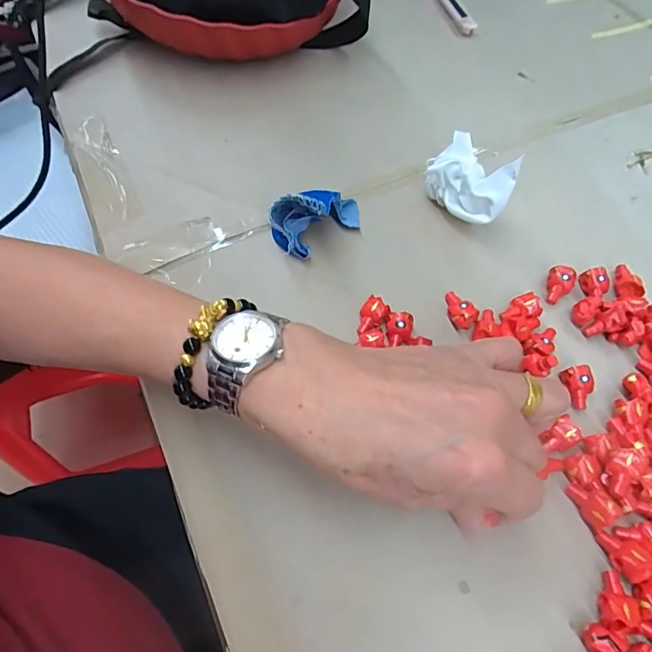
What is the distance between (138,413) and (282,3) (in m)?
0.830

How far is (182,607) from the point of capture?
12.97 inches

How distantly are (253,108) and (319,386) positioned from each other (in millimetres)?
304

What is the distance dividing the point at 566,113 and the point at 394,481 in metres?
0.380

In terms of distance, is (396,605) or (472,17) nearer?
(396,605)

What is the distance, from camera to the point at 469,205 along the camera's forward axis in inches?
13.55

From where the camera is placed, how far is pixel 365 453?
0.198 metres

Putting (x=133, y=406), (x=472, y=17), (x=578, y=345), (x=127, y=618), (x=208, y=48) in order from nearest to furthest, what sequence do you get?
1. (x=127, y=618)
2. (x=578, y=345)
3. (x=208, y=48)
4. (x=472, y=17)
5. (x=133, y=406)

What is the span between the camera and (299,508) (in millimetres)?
258

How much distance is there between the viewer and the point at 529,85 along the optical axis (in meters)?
0.442

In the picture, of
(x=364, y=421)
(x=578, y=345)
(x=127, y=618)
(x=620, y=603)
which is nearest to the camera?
(x=364, y=421)

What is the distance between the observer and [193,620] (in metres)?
0.325

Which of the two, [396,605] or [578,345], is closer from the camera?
[396,605]

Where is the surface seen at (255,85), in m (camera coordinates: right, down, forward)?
(-0.062, -0.214, 0.429)

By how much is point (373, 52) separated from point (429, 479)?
1.354ft

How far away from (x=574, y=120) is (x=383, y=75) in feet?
0.566

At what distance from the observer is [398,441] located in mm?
196

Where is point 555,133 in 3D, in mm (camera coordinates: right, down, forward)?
(194, -163, 408)

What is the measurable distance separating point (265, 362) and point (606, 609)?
0.648 ft

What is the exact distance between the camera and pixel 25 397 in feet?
2.013

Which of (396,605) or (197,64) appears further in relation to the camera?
(197,64)

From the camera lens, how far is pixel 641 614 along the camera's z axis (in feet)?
0.747

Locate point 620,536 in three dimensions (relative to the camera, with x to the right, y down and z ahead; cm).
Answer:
(15.0, 10.7, 24.6)
